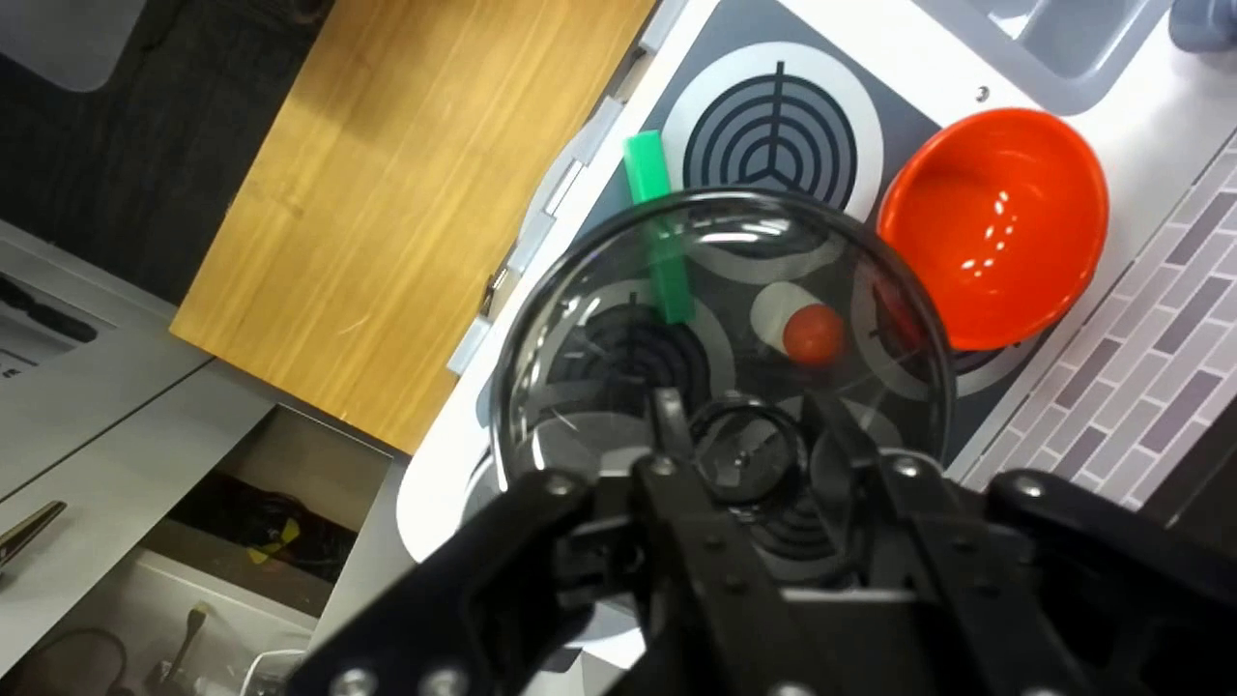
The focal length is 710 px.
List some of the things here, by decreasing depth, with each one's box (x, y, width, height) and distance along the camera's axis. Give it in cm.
- red bowl: [877, 109, 231, 241], 34.8 cm
- green plastic block: [623, 130, 72, 194], 33.0 cm
- red ball: [783, 304, 62, 62], 19.8 cm

